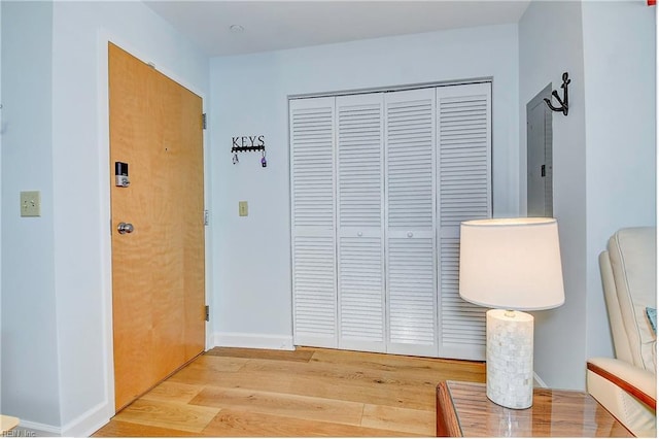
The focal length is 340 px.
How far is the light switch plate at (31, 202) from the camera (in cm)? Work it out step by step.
Edges: (30, 190), (30, 217)
Physical size ~ 11.6 cm
Apparent size = 217 - 190 = 27 px
Depth = focal length * physical size / apparent size = 340 * 11.6 / 27 = 146.1 cm
